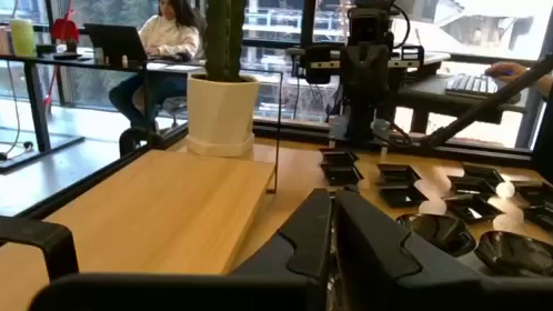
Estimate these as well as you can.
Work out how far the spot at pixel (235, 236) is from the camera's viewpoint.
Approx. 15.3 inches.
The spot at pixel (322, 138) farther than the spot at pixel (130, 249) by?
Approx. 16.3 inches.
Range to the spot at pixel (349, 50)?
Approx. 22.5 inches.
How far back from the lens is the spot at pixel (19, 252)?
Approx. 13.6 inches.
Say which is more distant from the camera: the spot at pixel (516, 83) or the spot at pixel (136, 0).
The spot at pixel (136, 0).
